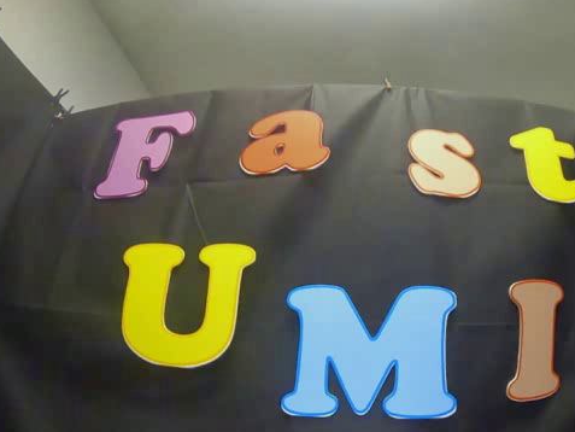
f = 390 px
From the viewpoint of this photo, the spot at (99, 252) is 90.1 centimetres away.
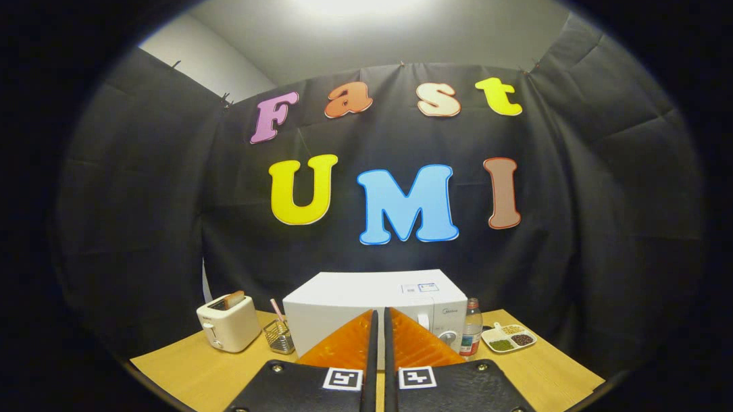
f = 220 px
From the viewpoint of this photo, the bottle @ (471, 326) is 38.5 centimetres away.
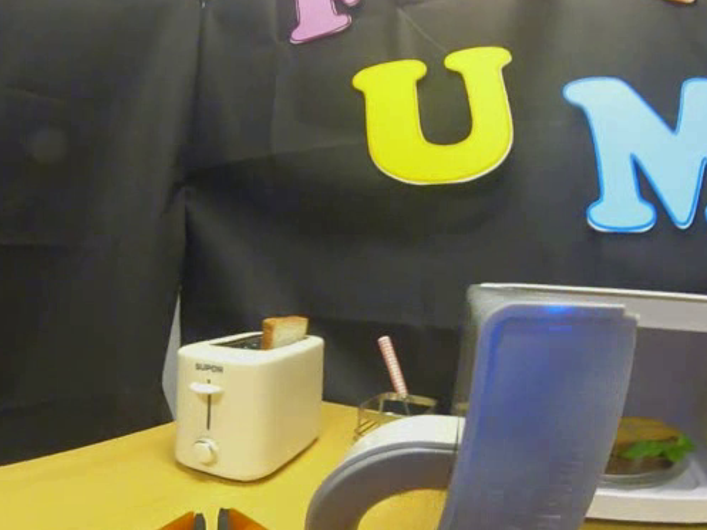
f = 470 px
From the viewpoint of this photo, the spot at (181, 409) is 45.3 centimetres away.
